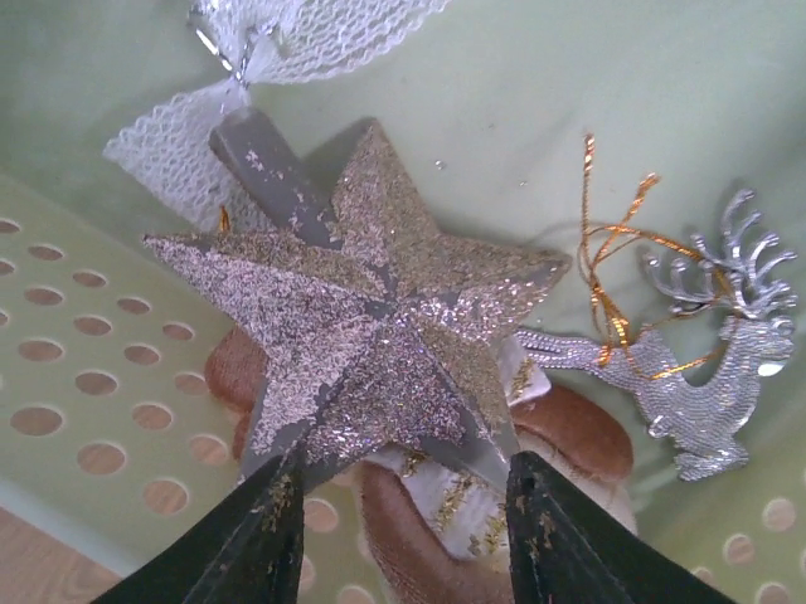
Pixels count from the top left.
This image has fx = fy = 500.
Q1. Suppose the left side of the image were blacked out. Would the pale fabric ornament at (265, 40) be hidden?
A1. Yes

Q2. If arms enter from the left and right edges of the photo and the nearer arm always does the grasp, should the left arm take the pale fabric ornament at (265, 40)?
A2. Yes

